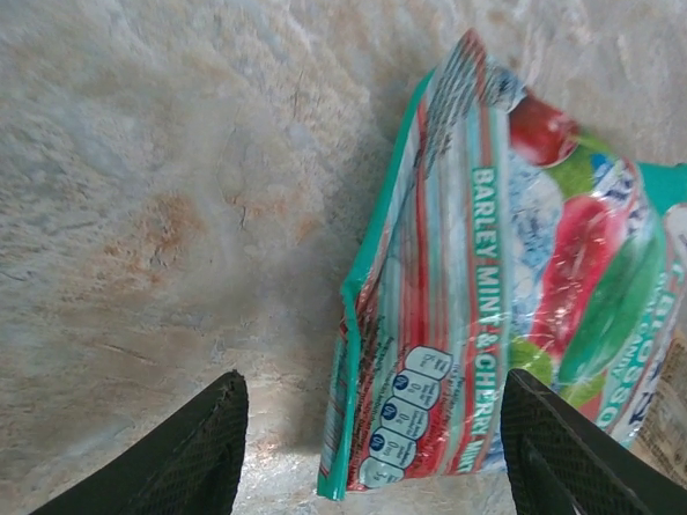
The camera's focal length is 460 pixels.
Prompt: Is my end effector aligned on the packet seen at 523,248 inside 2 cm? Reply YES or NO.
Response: NO

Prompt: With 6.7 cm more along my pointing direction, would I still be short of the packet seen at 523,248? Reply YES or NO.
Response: NO

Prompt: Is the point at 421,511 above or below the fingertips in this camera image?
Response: below

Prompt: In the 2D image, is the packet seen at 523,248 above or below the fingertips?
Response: above

